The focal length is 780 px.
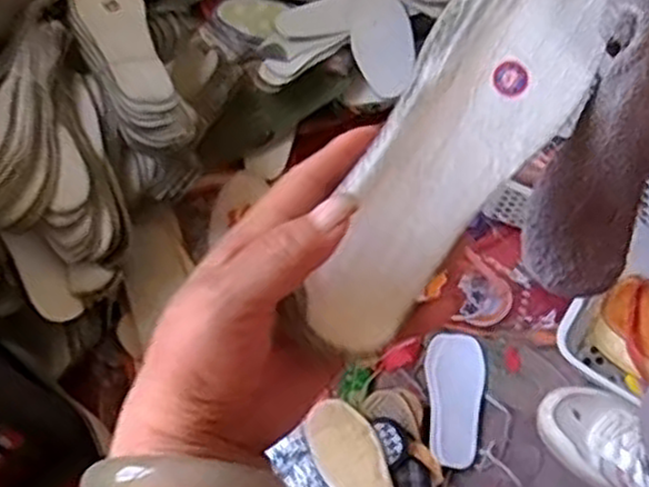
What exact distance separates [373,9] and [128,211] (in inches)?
14.34

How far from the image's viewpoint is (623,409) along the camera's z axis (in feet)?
2.48

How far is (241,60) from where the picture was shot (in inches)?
38.63

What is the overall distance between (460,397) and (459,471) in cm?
8.1

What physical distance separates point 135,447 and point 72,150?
23.18 inches

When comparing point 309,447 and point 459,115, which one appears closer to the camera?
point 459,115

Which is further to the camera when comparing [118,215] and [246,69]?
[246,69]

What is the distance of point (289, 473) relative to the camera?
0.80 m

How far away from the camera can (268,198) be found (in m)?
0.33

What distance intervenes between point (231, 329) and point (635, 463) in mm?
569

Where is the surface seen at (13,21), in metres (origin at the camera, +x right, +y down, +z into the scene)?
(-0.320, -0.233, 0.892)

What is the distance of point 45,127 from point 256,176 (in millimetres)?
239

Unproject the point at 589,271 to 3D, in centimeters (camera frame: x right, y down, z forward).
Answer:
(14.4, 1.5, 41.1)

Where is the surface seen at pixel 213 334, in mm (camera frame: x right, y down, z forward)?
(-37, 32, 282)

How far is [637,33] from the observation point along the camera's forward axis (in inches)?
12.43

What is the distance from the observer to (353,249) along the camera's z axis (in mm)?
326

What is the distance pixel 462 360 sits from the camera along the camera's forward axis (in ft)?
2.85

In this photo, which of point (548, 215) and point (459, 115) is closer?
point (459, 115)

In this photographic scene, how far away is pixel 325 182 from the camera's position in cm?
33.5

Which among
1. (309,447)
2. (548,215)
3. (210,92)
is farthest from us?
(210,92)

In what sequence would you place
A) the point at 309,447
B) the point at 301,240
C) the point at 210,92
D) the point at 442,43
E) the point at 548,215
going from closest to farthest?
the point at 301,240 → the point at 442,43 → the point at 548,215 → the point at 309,447 → the point at 210,92

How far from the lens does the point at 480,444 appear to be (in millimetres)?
814

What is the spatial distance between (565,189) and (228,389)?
19.4 centimetres
